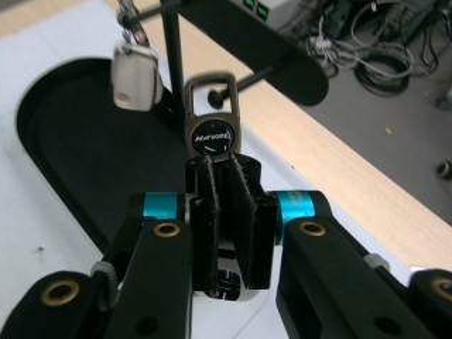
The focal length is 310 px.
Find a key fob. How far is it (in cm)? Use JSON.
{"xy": [136, 81], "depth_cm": 25.7}
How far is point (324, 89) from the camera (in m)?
0.129
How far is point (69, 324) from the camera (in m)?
0.049
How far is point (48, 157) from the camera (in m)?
0.323
